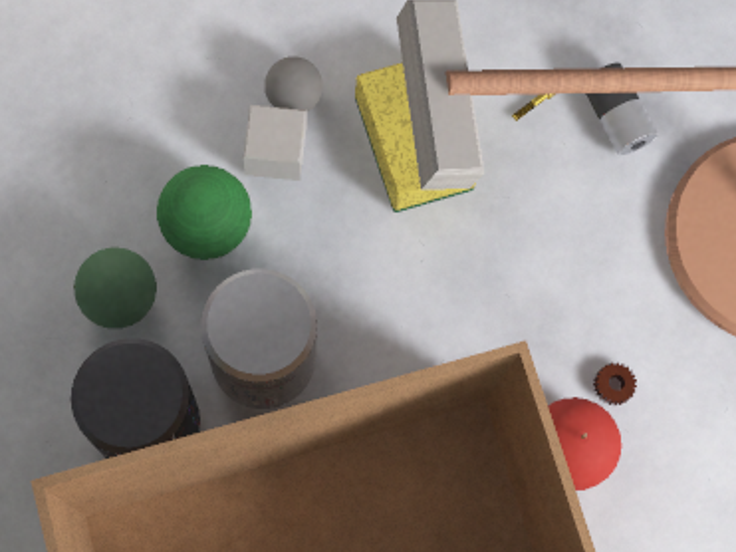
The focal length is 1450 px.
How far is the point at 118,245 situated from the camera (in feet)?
3.425

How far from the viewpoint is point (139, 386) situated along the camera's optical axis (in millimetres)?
907

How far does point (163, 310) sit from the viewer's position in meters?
1.033

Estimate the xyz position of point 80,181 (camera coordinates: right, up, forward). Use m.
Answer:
(-0.210, 0.069, 1.055)

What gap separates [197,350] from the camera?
1027 mm

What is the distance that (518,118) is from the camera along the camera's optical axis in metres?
1.077

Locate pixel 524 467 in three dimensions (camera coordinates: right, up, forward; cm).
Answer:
(10.2, -12.4, 94.5)

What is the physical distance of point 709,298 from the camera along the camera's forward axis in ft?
3.394

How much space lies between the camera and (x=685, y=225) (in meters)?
1.048

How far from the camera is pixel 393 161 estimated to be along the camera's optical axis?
1028 millimetres

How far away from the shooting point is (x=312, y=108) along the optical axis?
1061mm

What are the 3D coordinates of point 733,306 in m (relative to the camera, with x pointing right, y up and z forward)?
(0.260, -0.022, 1.034)
